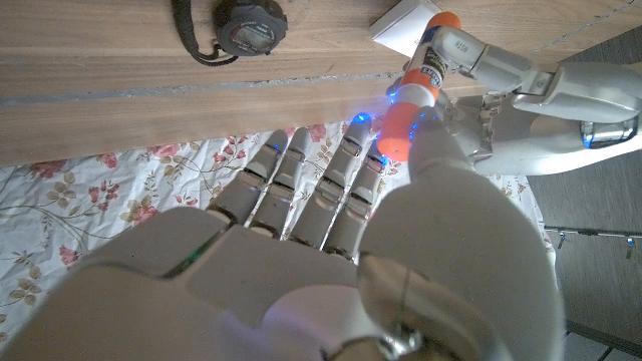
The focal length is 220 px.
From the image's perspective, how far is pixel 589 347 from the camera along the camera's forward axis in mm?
1508

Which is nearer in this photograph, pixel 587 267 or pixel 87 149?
pixel 87 149

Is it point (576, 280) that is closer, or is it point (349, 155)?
point (349, 155)

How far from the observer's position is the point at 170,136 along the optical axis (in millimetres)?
457

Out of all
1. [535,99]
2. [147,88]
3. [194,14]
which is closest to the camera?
[535,99]

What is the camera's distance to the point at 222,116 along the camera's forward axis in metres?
0.42

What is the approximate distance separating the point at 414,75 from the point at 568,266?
92.65 inches

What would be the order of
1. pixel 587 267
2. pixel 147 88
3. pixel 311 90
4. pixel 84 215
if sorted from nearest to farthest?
pixel 147 88 → pixel 311 90 → pixel 84 215 → pixel 587 267

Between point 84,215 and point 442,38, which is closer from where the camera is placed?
point 442,38

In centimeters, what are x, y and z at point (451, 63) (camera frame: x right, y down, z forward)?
(9.3, -8.5, 16.5)

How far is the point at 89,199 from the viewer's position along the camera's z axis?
1.524ft

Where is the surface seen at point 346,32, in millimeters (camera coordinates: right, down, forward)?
(26, -171, 267)

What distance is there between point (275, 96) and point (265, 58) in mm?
114

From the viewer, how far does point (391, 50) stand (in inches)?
13.06

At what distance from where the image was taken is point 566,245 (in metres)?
1.63

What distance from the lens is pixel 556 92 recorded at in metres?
0.15

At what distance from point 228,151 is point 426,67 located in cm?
50.3

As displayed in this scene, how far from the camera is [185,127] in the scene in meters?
0.43

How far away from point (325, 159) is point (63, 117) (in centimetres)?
48.6

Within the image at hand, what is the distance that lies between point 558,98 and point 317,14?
0.21 meters

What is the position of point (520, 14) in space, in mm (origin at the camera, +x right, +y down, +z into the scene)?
(277, -228, 319)

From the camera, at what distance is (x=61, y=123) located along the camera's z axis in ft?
1.02

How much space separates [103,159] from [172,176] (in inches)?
4.98
